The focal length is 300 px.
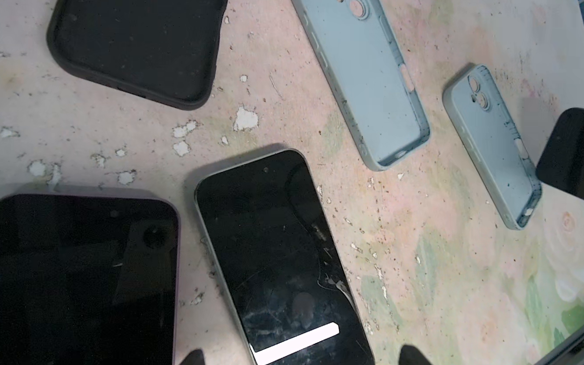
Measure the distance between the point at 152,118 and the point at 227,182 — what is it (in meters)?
0.050

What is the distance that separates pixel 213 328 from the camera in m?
0.157

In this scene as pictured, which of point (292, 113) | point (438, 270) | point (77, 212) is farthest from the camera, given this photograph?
point (438, 270)

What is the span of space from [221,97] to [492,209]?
26.8cm

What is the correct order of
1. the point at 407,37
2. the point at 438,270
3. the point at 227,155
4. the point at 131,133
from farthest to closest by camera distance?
the point at 407,37, the point at 438,270, the point at 227,155, the point at 131,133

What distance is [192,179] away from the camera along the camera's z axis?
0.541ft

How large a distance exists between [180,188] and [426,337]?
202 mm

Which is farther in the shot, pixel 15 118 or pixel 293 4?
pixel 293 4

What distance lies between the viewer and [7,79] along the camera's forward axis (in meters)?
0.137

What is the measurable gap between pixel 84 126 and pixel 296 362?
0.522 ft

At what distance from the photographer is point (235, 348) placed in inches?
6.31

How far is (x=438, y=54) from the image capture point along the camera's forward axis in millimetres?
281

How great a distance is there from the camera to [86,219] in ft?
0.438

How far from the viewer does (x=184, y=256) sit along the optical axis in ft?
0.514

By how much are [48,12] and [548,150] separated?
38.4cm

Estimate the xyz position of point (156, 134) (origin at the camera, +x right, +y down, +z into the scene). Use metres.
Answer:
(-0.072, -0.023, 0.160)

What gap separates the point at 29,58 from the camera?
14.2cm

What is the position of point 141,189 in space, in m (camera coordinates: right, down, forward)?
(-0.076, 0.003, 0.153)

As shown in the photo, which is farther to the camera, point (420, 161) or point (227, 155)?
point (420, 161)

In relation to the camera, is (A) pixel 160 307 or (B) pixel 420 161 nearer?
(A) pixel 160 307

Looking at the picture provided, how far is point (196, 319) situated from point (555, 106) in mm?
477

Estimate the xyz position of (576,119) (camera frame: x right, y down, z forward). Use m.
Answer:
(0.249, -0.052, 0.253)

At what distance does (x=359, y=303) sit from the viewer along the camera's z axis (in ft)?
0.652
